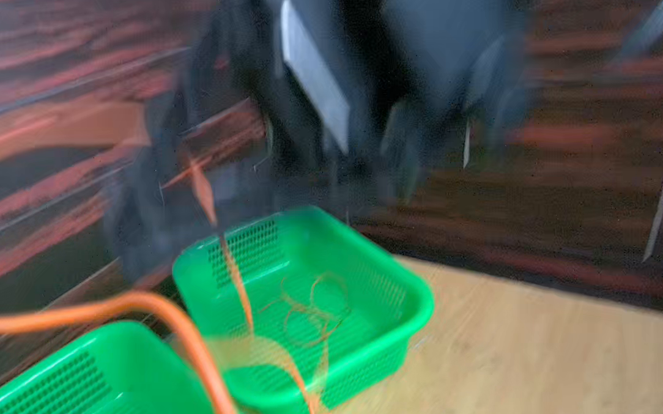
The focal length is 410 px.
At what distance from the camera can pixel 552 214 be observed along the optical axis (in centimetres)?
63.6

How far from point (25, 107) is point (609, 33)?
662mm

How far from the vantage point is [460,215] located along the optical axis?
0.708 meters

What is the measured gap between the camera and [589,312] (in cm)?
58.4

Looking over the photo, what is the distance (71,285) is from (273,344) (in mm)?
291

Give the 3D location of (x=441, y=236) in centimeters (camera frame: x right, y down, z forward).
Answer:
(18.2, 5.1, 74.3)

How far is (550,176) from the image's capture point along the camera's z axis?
61.7 centimetres

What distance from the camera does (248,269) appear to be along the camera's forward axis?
28.26 inches

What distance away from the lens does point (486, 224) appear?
2.277 ft

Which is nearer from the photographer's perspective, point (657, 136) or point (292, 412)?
point (292, 412)

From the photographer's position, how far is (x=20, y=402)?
0.436 meters

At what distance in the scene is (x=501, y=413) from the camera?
0.465 metres

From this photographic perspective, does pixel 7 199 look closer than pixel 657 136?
Yes

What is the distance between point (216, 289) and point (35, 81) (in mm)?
394

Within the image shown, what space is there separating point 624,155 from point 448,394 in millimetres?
346

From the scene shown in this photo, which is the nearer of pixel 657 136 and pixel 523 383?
pixel 523 383

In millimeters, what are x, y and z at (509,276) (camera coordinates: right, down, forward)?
(279, 108, 708)
